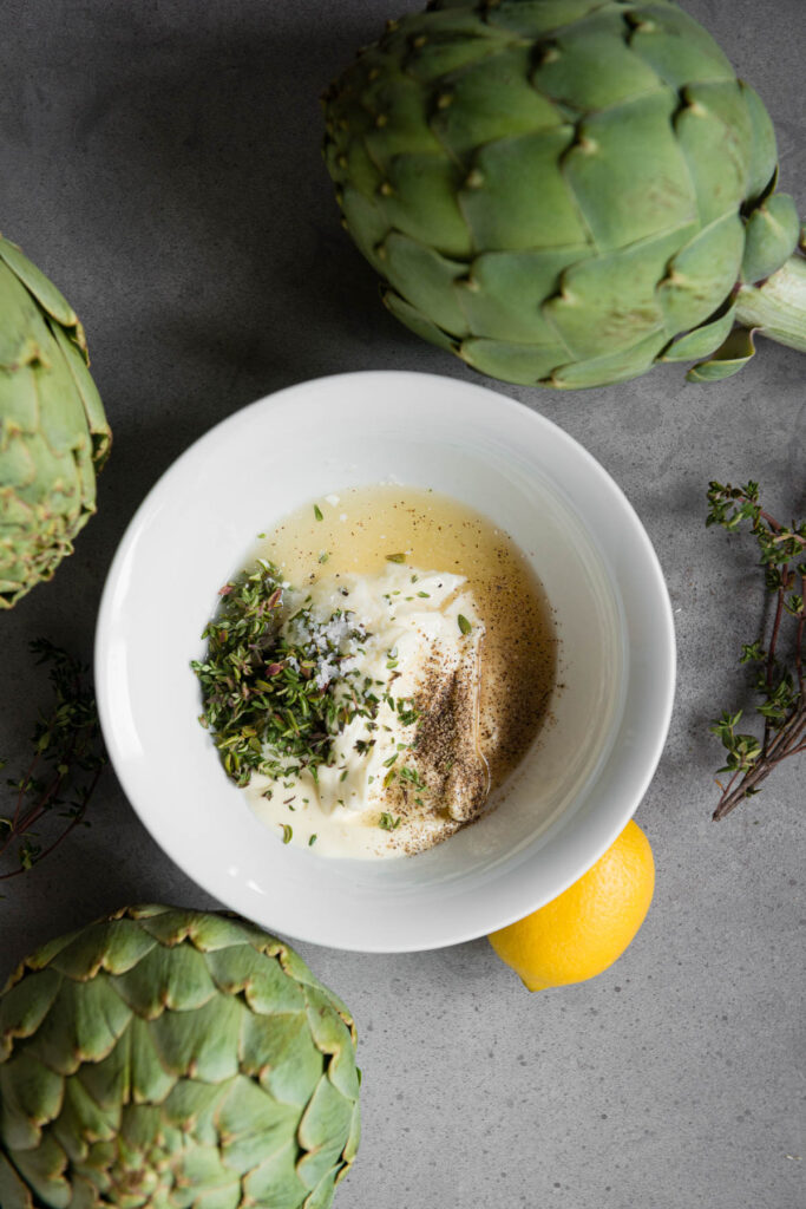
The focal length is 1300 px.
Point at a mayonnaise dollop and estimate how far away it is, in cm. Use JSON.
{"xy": [400, 725], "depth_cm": 42.7}
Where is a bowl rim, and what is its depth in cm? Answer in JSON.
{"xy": [558, 829], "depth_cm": 40.9}
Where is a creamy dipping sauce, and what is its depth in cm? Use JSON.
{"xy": [414, 664], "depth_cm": 42.9}
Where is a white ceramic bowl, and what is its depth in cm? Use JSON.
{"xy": [569, 570], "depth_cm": 42.4}
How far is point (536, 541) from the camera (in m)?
0.43
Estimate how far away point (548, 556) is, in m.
0.43
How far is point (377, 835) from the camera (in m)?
0.43
